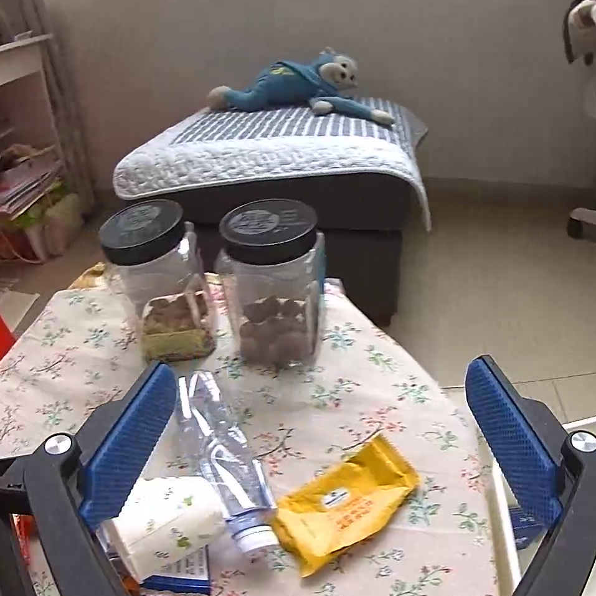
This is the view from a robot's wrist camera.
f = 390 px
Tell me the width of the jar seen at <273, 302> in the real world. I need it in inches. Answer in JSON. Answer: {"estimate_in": 3.9}
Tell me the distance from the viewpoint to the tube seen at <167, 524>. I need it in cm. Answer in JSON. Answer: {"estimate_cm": 19.7}
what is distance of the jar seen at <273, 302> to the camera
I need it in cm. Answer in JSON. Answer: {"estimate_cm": 36.2}
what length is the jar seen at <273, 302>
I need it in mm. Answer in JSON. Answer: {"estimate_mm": 182}
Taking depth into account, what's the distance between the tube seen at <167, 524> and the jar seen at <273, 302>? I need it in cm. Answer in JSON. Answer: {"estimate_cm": 22.1}
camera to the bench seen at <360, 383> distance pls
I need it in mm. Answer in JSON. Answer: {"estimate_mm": 391}
